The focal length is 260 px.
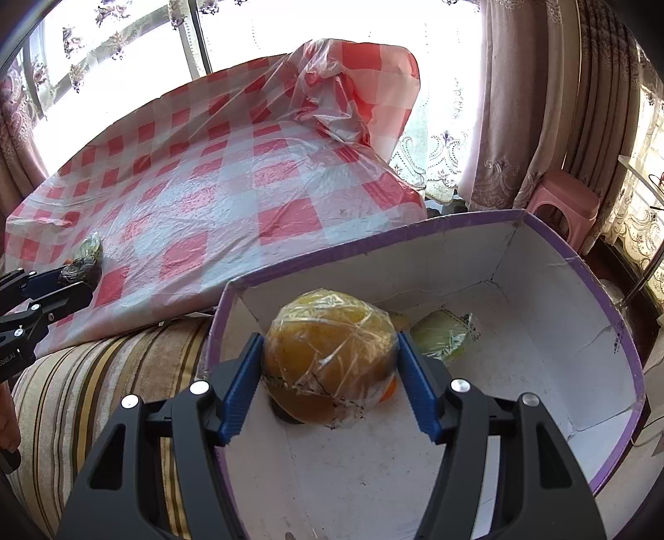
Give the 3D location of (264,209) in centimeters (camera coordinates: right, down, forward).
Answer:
(-6.9, -6.6, 25.3)

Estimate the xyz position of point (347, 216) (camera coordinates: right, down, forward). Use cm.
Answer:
(1.4, -5.2, 22.7)

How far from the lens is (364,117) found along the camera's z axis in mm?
322

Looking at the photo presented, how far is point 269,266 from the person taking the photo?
0.189 metres

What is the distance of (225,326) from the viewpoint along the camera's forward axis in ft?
0.562

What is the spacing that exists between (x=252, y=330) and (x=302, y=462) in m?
0.132

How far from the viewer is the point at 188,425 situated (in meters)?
0.055

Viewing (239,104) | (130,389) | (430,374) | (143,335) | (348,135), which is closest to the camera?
(430,374)

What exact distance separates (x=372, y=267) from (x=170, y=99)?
0.702 metres

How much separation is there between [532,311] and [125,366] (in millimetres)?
403

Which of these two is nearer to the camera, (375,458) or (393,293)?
(375,458)

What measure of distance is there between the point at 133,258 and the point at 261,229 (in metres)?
0.174

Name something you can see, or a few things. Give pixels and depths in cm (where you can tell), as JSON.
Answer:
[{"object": "purple box", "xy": [581, 316]}, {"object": "plastic-wrapped yellow fruit", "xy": [330, 359], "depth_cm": 9.0}]

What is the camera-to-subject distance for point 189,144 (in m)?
0.505

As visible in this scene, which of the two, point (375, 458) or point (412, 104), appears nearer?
point (375, 458)

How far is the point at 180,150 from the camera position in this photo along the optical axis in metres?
0.498

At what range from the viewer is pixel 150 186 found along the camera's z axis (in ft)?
1.254

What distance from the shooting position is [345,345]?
0.305 ft
